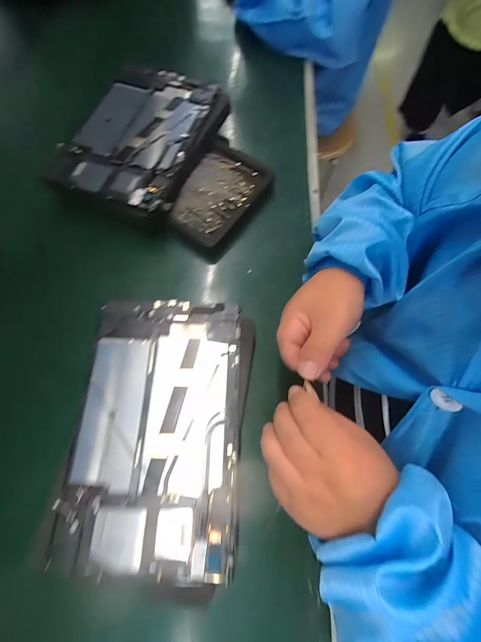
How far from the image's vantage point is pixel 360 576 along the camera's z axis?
0.15 meters

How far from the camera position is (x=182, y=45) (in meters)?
0.58

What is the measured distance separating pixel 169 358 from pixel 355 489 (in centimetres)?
19.3

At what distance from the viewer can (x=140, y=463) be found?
0.25 metres

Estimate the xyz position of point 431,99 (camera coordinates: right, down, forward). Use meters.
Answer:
(0.894, -1.032, 1.302)

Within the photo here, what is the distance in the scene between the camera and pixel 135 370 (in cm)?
28.1

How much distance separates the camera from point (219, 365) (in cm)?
28.5

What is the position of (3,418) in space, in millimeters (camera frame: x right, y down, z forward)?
(-379, 155, 445)

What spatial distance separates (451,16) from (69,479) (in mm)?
1726

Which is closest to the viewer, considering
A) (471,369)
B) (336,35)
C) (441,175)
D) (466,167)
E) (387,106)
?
(471,369)

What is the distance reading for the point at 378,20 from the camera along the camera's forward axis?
1.891 feet

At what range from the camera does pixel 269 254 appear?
0.37 metres

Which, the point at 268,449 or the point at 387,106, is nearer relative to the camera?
the point at 268,449

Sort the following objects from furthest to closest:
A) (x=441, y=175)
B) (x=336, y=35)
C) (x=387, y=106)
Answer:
1. (x=387, y=106)
2. (x=336, y=35)
3. (x=441, y=175)

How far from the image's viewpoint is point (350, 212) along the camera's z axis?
0.27 metres

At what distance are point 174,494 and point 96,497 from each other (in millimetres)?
67

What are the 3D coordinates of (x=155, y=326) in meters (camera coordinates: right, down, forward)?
(-0.090, 0.006, 0.294)

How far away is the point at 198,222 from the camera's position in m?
0.36

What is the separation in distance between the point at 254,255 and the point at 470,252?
8.90 inches

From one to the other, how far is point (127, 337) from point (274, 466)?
0.19 metres

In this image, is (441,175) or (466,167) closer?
(466,167)

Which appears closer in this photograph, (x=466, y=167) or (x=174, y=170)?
(x=466, y=167)

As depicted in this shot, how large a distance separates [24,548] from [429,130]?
82.28 inches
